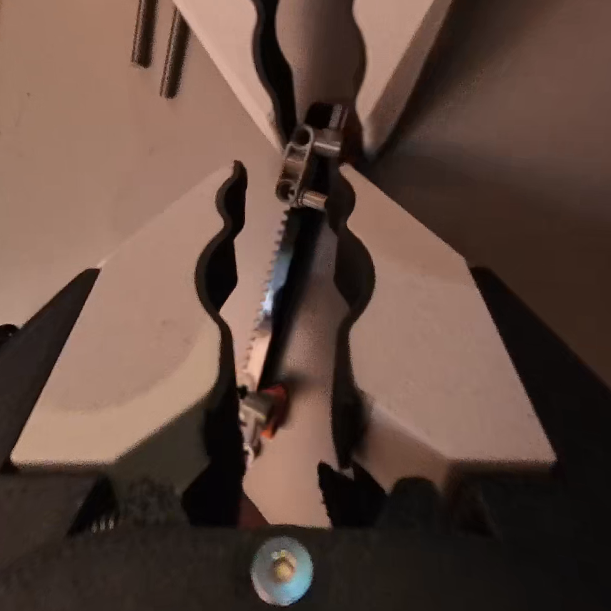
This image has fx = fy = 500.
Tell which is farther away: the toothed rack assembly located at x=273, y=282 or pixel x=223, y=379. the toothed rack assembly located at x=273, y=282
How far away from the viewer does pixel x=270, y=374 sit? approximately 6.7 inches
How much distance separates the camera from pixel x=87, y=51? approximately 6.9 inches
